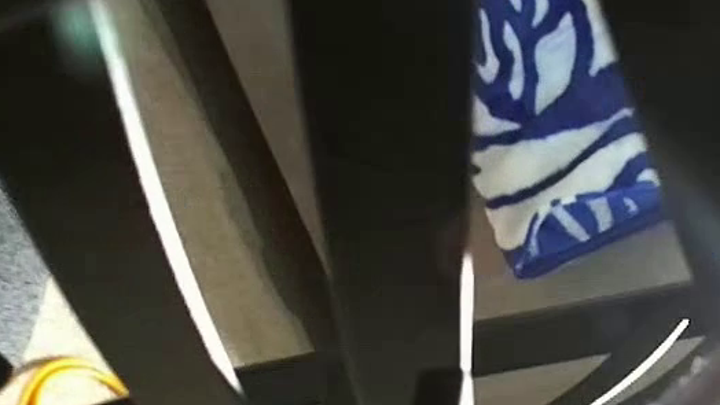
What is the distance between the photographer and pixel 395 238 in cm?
13.2

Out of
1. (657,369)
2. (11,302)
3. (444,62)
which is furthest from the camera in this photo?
(11,302)

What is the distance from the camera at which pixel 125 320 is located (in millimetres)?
154

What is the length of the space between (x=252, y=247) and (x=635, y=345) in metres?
1.285

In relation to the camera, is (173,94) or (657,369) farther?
(173,94)

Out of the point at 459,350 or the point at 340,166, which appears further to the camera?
the point at 459,350

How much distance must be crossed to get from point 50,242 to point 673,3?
0.285 feet

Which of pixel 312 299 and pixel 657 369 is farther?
pixel 312 299

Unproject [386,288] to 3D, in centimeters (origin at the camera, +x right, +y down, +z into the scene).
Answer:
(0.4, 1.2, 14.1)

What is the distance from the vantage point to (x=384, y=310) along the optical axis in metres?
0.145

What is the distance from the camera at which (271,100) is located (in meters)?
1.701

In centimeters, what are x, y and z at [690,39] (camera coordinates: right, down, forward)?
(3.2, -1.6, 9.6)

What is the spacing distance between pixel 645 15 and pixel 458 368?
7.5 cm

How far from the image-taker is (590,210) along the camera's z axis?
1.310 m

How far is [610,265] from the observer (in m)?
1.379

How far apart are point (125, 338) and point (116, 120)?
48 millimetres

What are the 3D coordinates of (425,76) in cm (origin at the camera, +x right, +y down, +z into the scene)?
(0.7, -1.3, 10.9)

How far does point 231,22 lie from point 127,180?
1.618 m

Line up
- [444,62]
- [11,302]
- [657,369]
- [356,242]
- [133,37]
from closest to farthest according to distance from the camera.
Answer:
1. [444,62]
2. [356,242]
3. [657,369]
4. [11,302]
5. [133,37]

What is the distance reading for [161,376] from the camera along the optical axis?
0.549ft

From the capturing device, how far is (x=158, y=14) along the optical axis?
1.764 metres

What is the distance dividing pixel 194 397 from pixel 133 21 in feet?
5.216

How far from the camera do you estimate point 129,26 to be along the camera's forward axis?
168.4 cm
